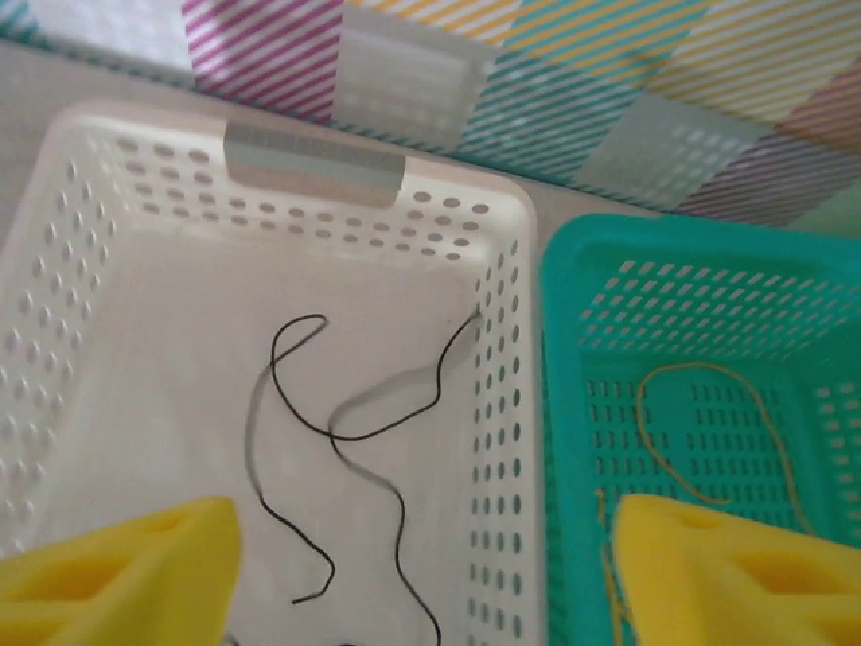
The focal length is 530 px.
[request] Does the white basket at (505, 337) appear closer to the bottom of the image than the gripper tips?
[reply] no
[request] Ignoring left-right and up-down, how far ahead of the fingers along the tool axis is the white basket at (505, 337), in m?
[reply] 0.157 m
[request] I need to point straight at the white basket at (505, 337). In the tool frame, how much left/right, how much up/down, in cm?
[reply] right: 3.9 cm, then down: 4.4 cm
